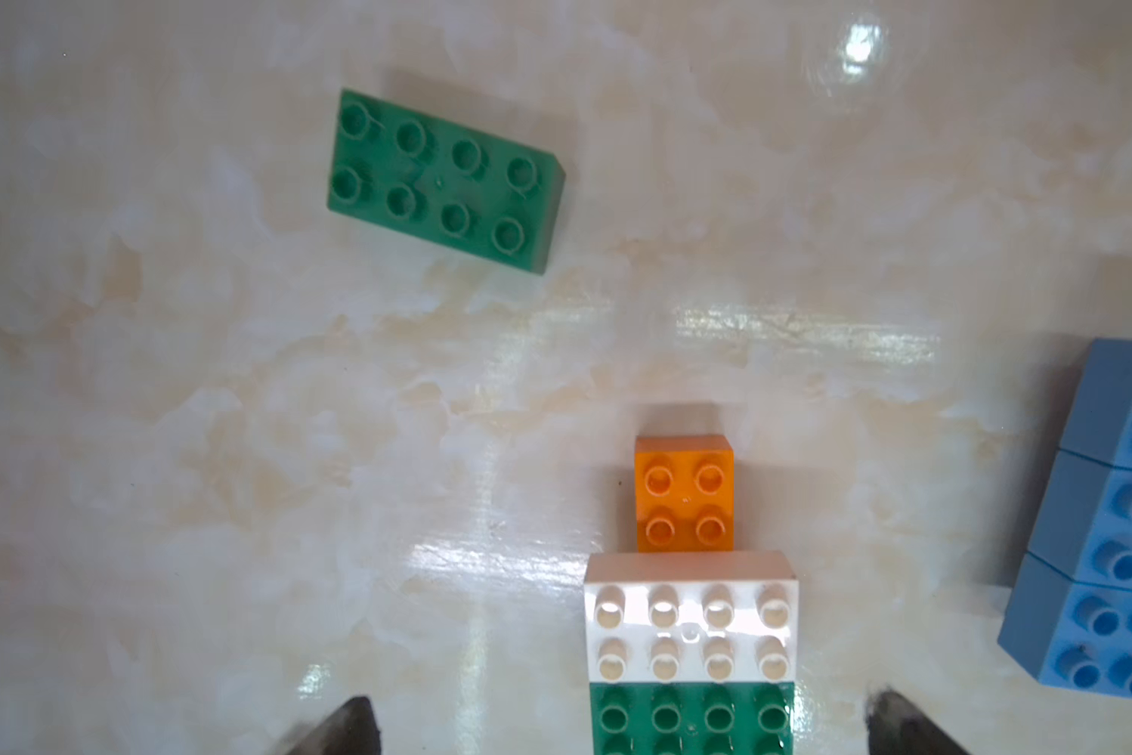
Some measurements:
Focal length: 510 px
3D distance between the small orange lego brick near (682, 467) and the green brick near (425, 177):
4 in
